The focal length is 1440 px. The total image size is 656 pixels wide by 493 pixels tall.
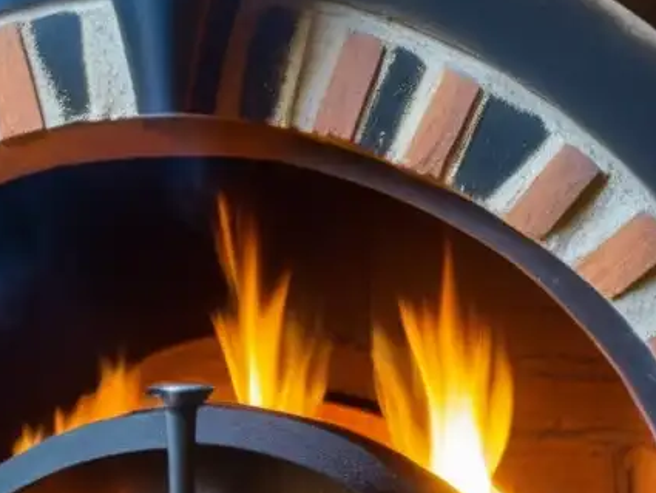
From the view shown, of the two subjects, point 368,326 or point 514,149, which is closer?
point 514,149

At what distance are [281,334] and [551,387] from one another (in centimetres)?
40

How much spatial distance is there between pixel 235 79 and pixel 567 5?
36cm

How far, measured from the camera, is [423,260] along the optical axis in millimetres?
2166

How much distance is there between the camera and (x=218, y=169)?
2.18m

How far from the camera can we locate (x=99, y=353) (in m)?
2.18

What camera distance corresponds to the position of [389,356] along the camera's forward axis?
217 cm

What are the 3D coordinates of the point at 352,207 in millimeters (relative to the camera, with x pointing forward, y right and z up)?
(2185, 36, 57)

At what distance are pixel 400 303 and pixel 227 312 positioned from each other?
262mm

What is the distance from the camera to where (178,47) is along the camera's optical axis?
4.98ft

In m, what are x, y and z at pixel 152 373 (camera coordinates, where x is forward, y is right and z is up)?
(2.19, -0.27, -0.19)

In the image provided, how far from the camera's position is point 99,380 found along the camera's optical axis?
2176 mm

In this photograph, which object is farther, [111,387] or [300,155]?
[111,387]

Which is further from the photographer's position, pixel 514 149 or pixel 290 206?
pixel 290 206

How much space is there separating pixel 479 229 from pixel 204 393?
387 mm

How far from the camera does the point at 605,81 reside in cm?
158

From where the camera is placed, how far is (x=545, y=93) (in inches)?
62.2

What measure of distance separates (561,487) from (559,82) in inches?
29.8

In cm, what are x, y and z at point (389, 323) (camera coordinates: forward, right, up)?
(218, 9, -12)

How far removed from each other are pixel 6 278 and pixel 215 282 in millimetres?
319

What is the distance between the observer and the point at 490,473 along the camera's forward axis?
207 centimetres
